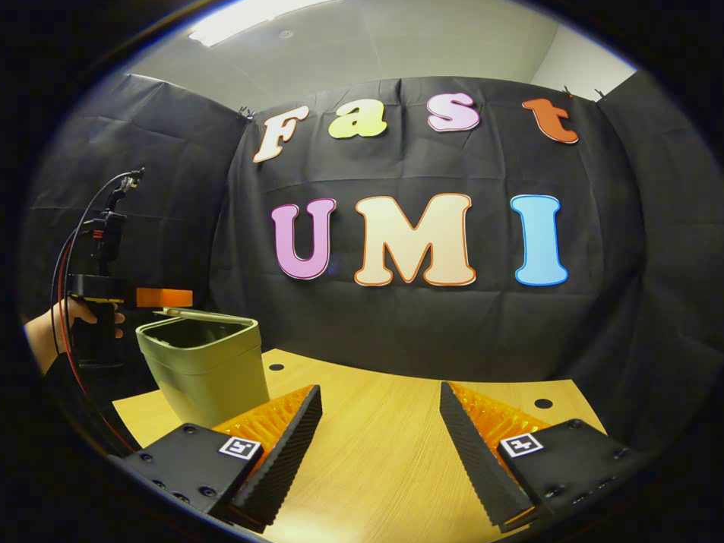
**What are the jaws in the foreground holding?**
Nothing; they are open and empty.

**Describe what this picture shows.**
A fisheye view shows an open gripper over a light wooden table with a green bin on it, a hand holding a black device on the left, and colourful letters reading "Fast UMI" on a black cloth backdrop.

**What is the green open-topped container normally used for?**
Holding rubbish or other items.

**Is the camera more than 50 centimeters away from the surface at (478, 255)? Reply YES or NO.**
YES.

